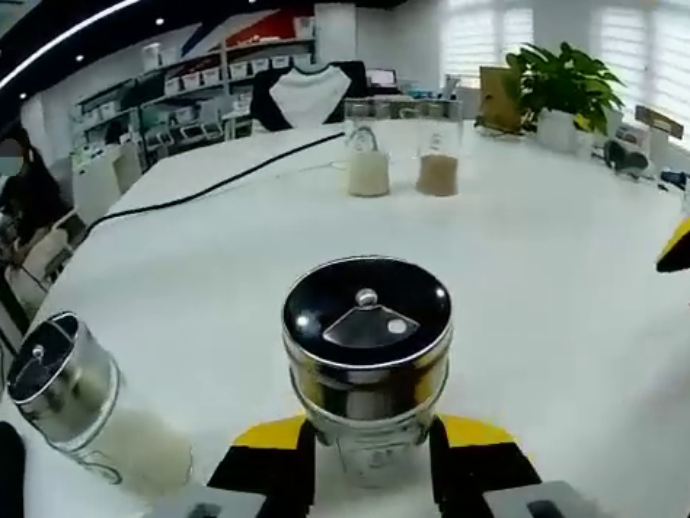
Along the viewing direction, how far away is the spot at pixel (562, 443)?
11.2 cm

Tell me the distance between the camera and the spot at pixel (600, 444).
10.1 cm

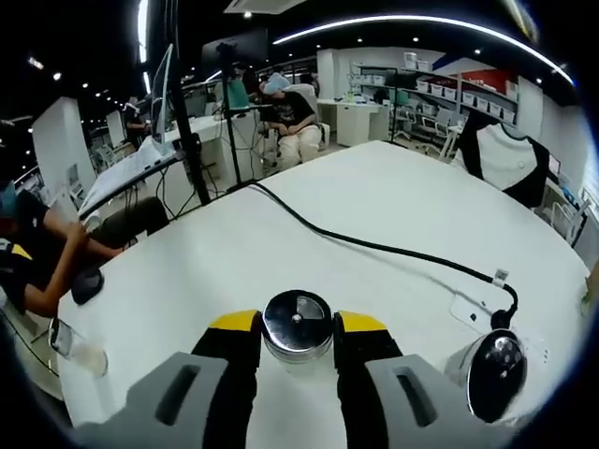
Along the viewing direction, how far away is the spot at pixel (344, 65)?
359.4 cm

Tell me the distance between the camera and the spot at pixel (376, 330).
8.4 cm

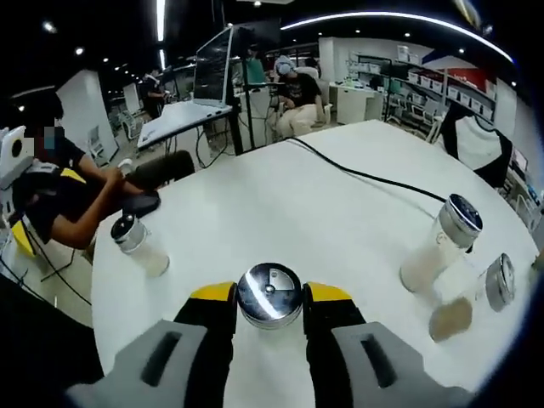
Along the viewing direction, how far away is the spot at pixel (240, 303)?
9.9 cm

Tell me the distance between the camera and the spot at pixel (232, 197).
32.9 cm

